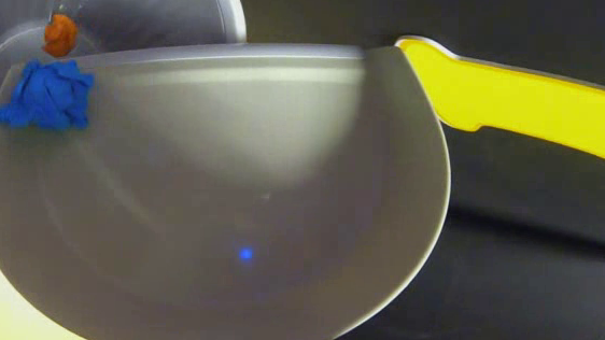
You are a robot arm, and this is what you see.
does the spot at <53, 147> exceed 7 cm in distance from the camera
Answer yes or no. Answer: Yes.
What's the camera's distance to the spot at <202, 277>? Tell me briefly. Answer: Roughly 15.2 cm from the viewpoint.
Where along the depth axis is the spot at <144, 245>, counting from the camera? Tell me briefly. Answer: 15.1 cm.
